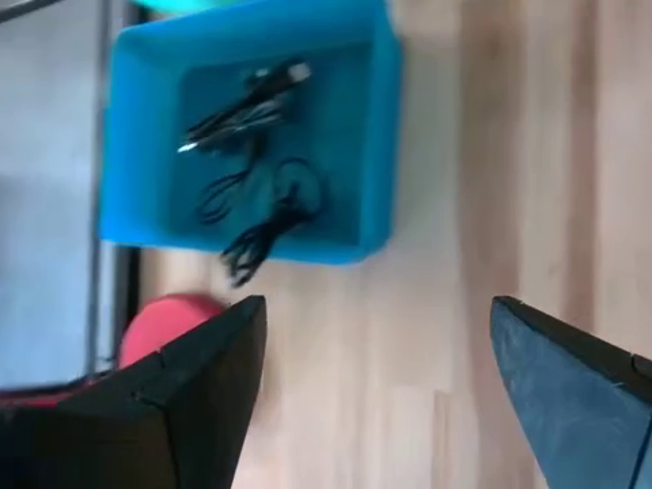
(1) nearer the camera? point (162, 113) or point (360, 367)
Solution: point (360, 367)
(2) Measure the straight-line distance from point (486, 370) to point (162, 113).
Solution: ~37.0 cm
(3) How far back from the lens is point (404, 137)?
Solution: ~33.6 cm
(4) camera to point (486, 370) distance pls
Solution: ~29.9 cm
